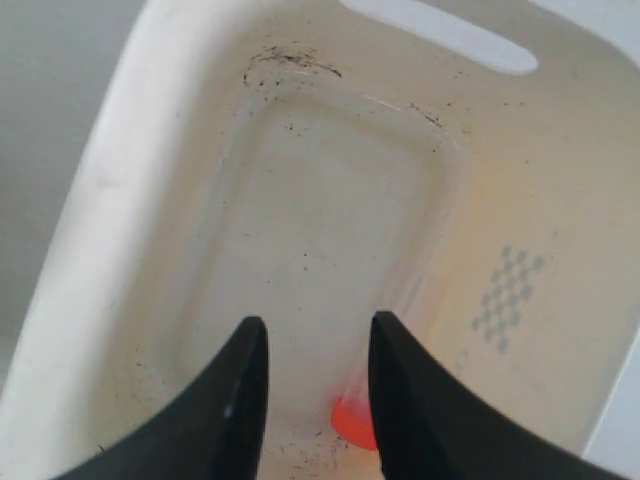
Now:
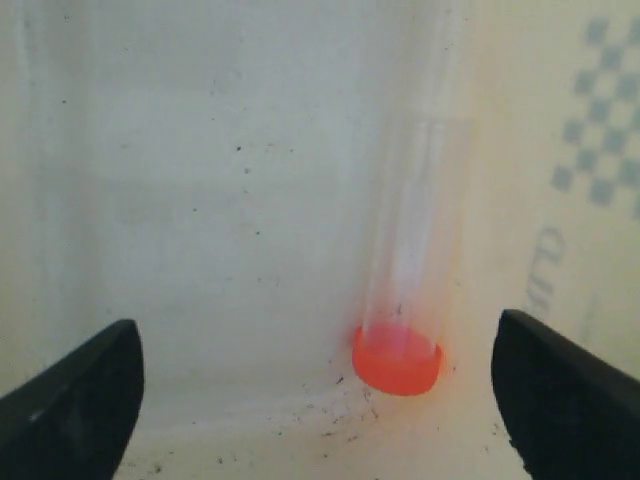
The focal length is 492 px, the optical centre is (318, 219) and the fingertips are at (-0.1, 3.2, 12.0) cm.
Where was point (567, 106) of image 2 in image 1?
[486, 286]
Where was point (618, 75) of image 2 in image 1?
[509, 276]
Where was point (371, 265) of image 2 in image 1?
[359, 354]
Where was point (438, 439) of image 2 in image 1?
out of view
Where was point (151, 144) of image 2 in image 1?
[259, 238]
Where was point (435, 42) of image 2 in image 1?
[434, 230]
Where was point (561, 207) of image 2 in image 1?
[471, 340]
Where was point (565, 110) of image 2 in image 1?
[485, 288]
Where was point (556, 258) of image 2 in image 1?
[462, 369]
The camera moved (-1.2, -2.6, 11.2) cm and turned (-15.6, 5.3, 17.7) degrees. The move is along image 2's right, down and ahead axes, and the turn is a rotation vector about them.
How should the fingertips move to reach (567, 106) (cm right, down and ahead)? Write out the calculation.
Same point in image 1: (486, 286)
Lens distortion: small
Corrected for the turn = (486, 286) rotated by (15.6, -5.3, -17.7) degrees = (431, 106)
Shift in x = 431 - 567 = -136 px
Pixels from centre = 431 - 318 = 113 px
Depth = (focal length · move right - pixels from centre · move ahead) / shift = (492 · (-1.2) - 113 · 11.2) / (-136) = (-590.4 - 1265.6) / (-136) = -1856 / (-136) = 13.6 cm
Right of the camera = (x - centre x) · depth / focal length = (567 - 318) · 13.6 / 492 = 6.9 cm
Down from the camera = (y - centre y) · depth / focal length = (106 - 219) · 13.6 / 492 = -3.1 cm
Offset = (right, down, depth) - fingertips = (6.9, -3.1, 13.6) - (-0.1, 3.2, 12.0) = (7.0, -6.3, 1.6) cm
Between the fingers? no
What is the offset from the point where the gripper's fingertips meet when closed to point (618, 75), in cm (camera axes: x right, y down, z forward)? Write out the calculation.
Same point in image 1: (509, 276)
Lens distortion: small
Corrected for the turn = (509, 276) rotated by (15.6, -5.3, -17.7) degrees = (450, 90)
Shift in x = 450 - 618 = -168 px
Pixels from centre = 450 - 318 = 132 px
Depth = (focal length · move right - pixels from centre · move ahead) / shift = (492 · (-1.2) - 132 · 11.2) / (-168) = (-590.4 - 1478.4) / (-168) = -2068.8 / (-168) = 12.3 cm
Right of the camera = (x - centre x) · depth / focal length = (618 - 318) · 12.3 / 492 = 7.5 cm
Down from the camera = (y - centre y) · depth / focal length = (75 - 219) · 12.3 / 492 = -3.6 cm
Offset = (right, down, depth) - fingertips = (7.5, -3.6, 12.3) - (-0.1, 3.2, 12.0) = (7.6, -6.8, 0.3) cm
Between the fingers? no
